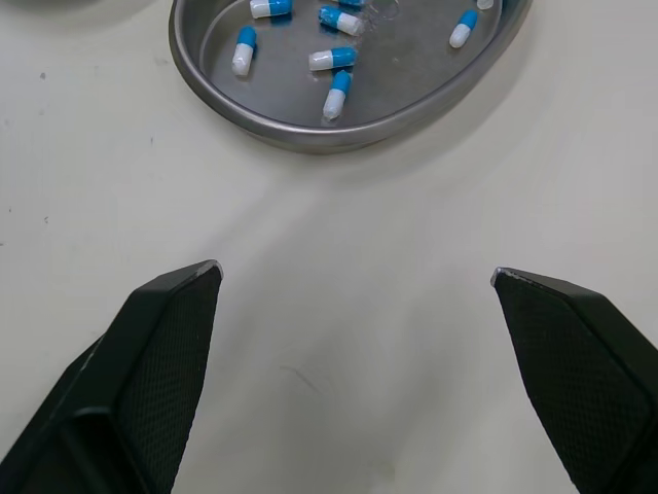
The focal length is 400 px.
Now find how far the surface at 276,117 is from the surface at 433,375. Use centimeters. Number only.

12.0

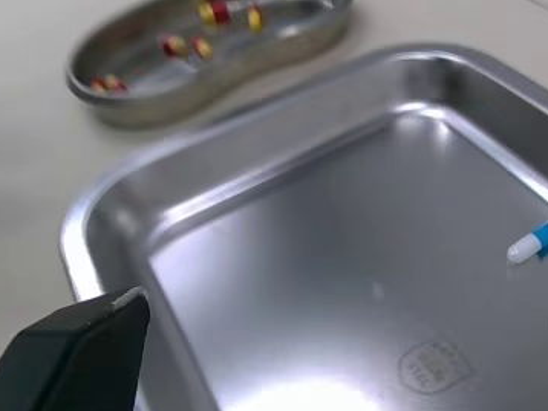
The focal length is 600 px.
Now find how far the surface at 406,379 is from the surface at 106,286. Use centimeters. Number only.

11.8

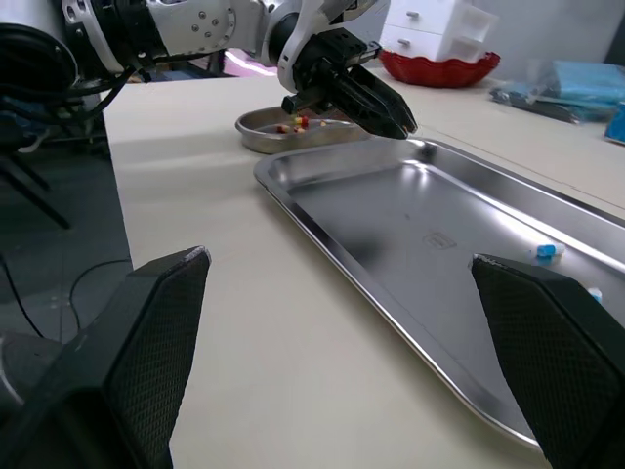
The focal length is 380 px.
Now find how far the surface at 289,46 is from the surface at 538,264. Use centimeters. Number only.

24.5

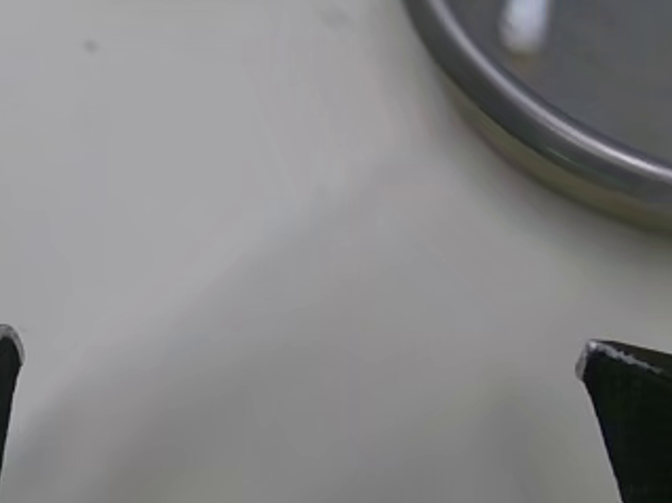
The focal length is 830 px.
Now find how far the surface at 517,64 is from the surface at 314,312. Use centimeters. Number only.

6.2

